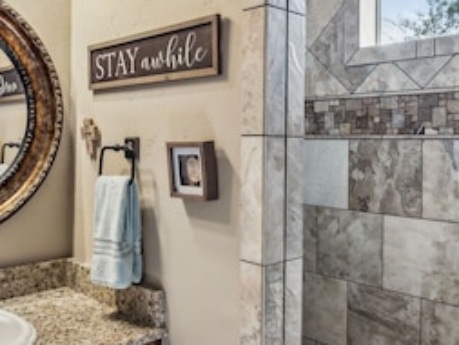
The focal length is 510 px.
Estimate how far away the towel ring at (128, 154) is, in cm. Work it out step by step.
Opposite edges: (130, 137), (130, 181)
True size ≈ 14.8 cm
Size in pixels = 181 - 137 = 44 px
Distance from the camera = focal length × true size / size in pixels = 510 × 14.8 / 44 = 171.5 cm
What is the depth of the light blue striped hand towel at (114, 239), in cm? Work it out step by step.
Opposite edges: (117, 175), (117, 289)
True size ≈ 36.8 cm
Size in pixels = 289 - 175 = 114 px
Distance from the camera = focal length × true size / size in pixels = 510 × 36.8 / 114 = 164.6 cm
